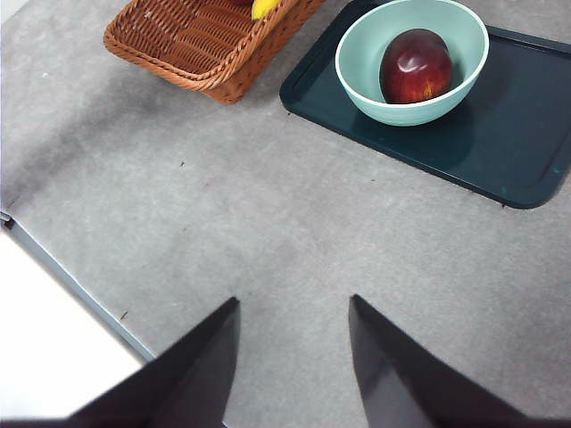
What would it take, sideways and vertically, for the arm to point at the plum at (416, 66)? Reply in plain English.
The alignment correction needed for the plum at (416, 66) in the gripper's frame is 3.8 inches right and 2.5 inches up.
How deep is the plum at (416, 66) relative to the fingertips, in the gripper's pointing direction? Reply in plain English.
The approach-axis offset between the TCP and the plum at (416, 66) is 9.2 inches.
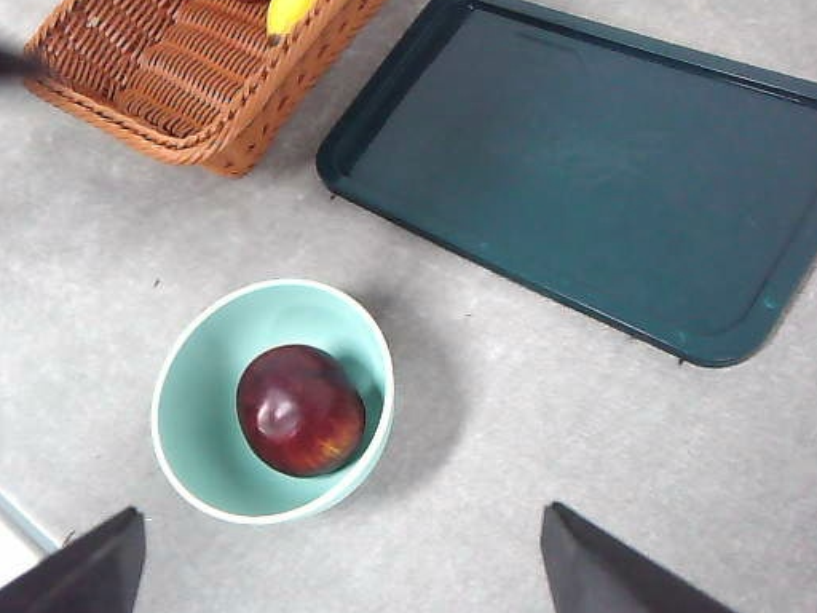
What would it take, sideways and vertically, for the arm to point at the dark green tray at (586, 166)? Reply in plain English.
The alignment correction needed for the dark green tray at (586, 166) in the gripper's frame is 5.2 inches right and 1.0 inches up.
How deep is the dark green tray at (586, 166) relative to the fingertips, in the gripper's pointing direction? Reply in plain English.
The approach-axis offset between the TCP and the dark green tray at (586, 166) is 11.7 inches.
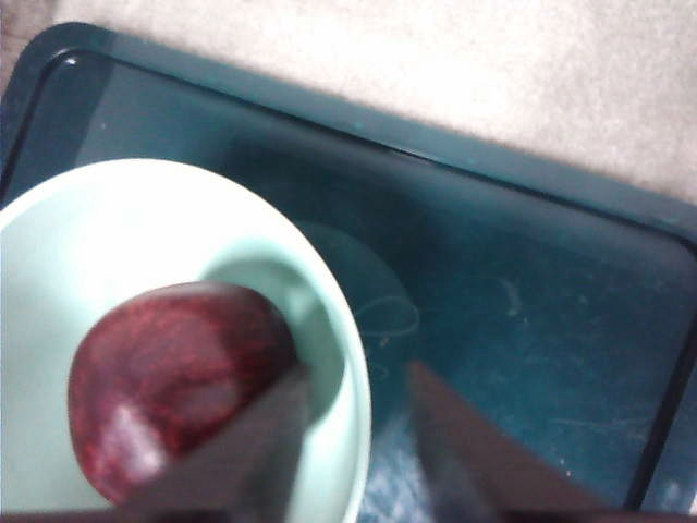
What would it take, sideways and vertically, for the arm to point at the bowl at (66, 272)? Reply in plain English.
The alignment correction needed for the bowl at (66, 272) in the gripper's frame is 3.3 inches left and 0.7 inches up.
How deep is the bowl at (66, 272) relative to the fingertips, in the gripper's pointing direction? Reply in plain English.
The approach-axis offset between the TCP and the bowl at (66, 272) is 1.1 inches.
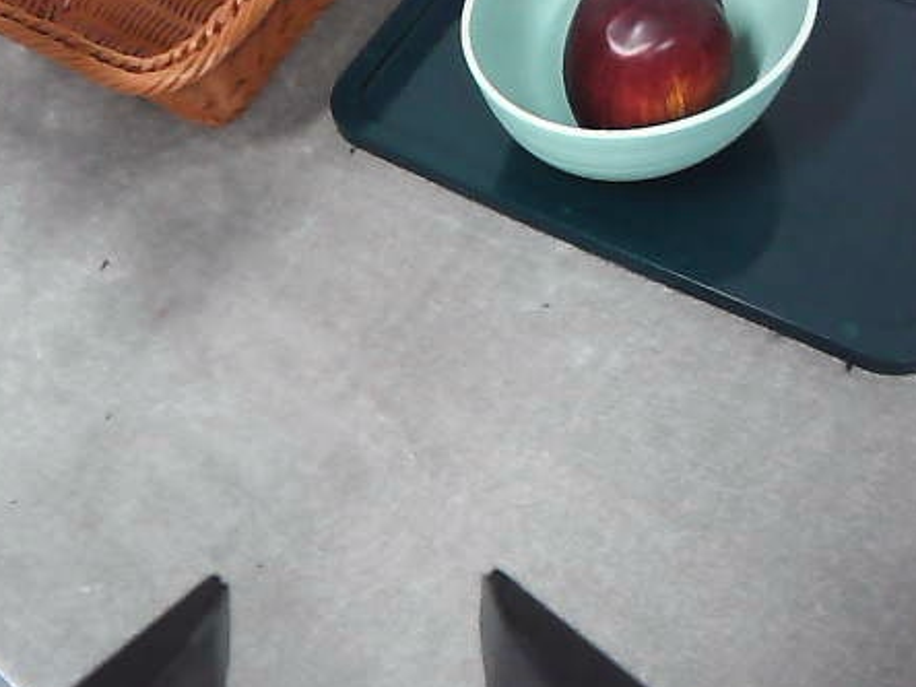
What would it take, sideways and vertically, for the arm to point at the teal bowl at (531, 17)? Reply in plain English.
The alignment correction needed for the teal bowl at (531, 17) in the gripper's frame is 2.8 inches right and 2.9 inches up.
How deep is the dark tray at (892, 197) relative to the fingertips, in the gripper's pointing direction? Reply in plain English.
The approach-axis offset between the TCP and the dark tray at (892, 197) is 8.9 inches.
